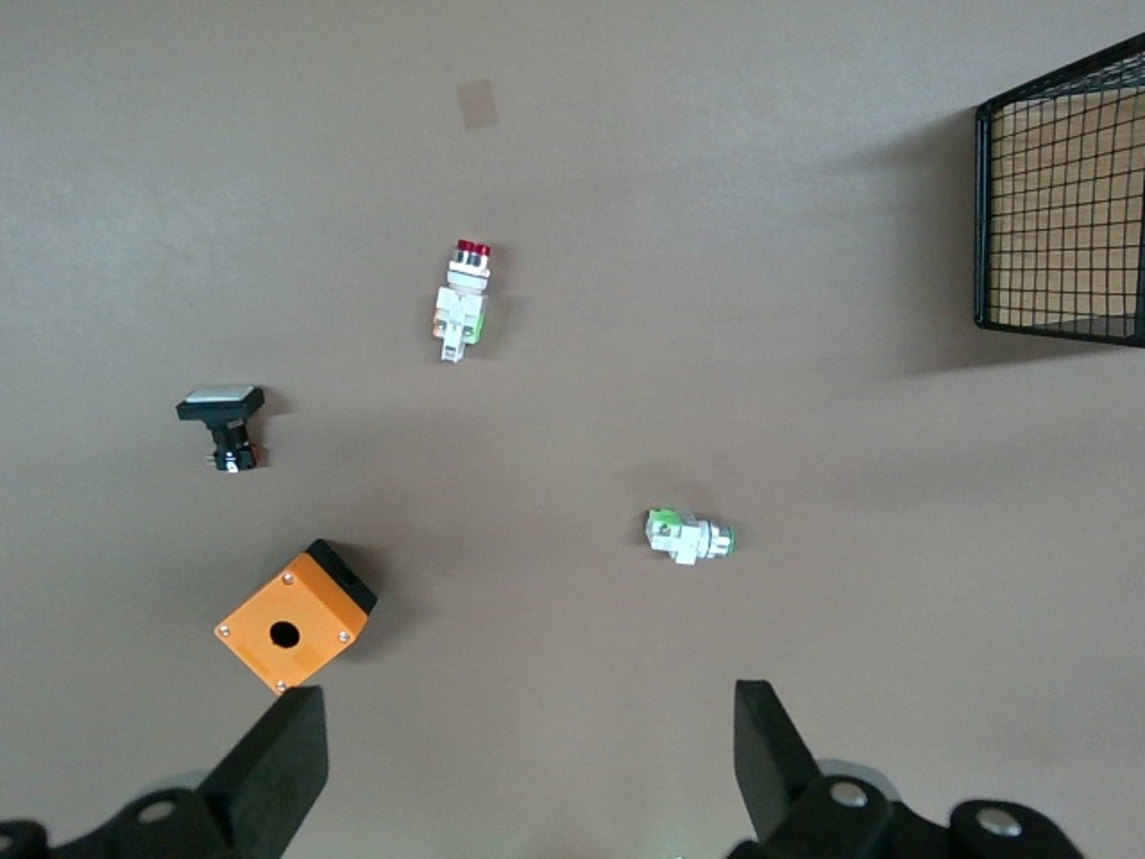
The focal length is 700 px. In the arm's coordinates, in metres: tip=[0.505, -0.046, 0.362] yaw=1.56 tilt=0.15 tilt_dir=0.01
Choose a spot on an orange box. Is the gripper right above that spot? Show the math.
Orange box: at (312, 609)
Spot straight below the gripper: (562, 404)
Error right in the image ≈ -0.179 m
Error up in the image ≈ -0.131 m
Image right, in the arm's axes = (cos(yaw), sin(yaw)) = (cos(1.56), sin(1.56)) = (0.011, 1.000)
Image up, in the arm's axes = (-sin(yaw), cos(yaw)) = (-1.000, 0.011)
Move = error right · image right + error up · image up = -0.179 · (0.011, 1.000) + (-0.131) · (-1.000, 0.011) = (0.129, -0.180) m
Target = tip + move = (0.505, -0.046) + (0.129, -0.180) = (0.634, -0.226) m
Length of the move = √(0.129² + (-0.180)²) = 0.221 m
Lined up (within 0.02 m)? 0.221 ≥ 0.02, so no
